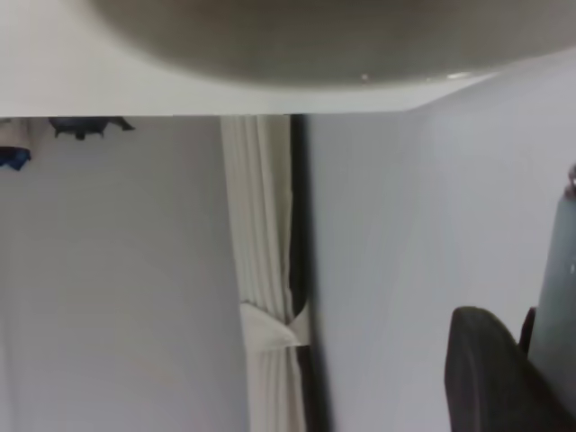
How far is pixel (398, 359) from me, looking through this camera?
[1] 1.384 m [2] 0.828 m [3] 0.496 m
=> [2]
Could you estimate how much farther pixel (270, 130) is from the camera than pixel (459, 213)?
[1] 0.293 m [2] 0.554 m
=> [2]
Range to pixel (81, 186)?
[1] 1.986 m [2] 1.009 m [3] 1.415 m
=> [3]
